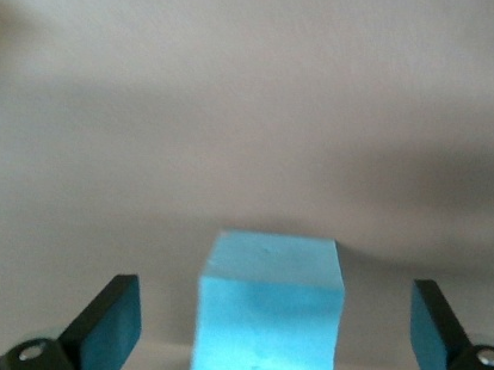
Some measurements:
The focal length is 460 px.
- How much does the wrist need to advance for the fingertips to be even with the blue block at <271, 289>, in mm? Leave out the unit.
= 27
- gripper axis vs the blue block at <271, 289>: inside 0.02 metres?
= Yes.
